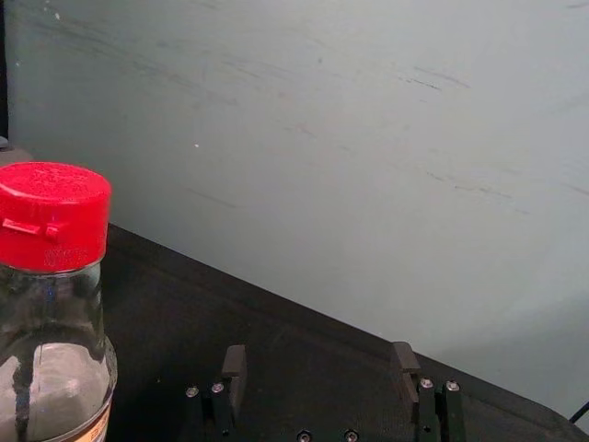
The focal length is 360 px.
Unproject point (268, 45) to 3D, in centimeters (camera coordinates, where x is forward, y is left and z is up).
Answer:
(59.2, 4.2, 29.0)

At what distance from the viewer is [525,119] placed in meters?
0.538

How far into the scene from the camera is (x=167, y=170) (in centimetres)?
70.4

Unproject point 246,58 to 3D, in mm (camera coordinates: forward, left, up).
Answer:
(607, 80, 275)

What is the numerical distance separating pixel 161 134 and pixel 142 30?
180 millimetres

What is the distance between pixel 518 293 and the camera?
62.5cm

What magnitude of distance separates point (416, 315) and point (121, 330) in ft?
1.806

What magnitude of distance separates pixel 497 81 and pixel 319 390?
505 mm

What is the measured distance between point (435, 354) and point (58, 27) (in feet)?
3.098

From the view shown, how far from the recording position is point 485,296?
0.641m

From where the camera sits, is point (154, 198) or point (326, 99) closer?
point (326, 99)

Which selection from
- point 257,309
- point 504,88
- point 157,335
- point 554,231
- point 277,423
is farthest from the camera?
point 554,231

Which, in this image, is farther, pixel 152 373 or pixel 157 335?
pixel 157 335

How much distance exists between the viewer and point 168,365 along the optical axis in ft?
0.889

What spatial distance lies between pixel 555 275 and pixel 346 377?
0.486m

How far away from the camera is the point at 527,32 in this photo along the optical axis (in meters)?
0.504

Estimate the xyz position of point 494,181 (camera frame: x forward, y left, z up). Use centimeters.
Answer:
(57.6, -32.2, 6.4)

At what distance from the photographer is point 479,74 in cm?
53.4

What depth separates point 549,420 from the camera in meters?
0.342

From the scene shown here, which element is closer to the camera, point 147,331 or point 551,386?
point 147,331

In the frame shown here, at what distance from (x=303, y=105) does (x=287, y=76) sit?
53 millimetres

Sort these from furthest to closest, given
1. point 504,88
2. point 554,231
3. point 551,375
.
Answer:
point 551,375 > point 554,231 > point 504,88

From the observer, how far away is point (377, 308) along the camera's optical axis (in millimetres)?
697
